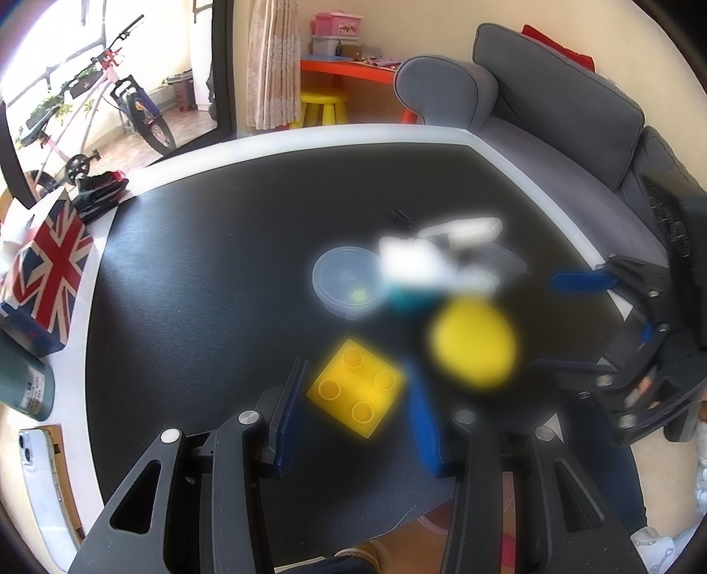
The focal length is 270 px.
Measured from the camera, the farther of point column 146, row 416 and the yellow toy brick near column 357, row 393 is point column 146, row 416.
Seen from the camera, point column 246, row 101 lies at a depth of ninety-eight centimetres.
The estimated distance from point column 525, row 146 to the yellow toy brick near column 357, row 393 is eighty-eight centimetres.
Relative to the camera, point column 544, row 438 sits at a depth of six centimetres.
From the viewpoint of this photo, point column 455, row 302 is twenty centimetres away.
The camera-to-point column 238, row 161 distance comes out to thirty-three centimetres.
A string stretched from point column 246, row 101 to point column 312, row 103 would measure thirty-three centimetres.
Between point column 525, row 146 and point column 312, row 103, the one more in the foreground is point column 525, row 146.
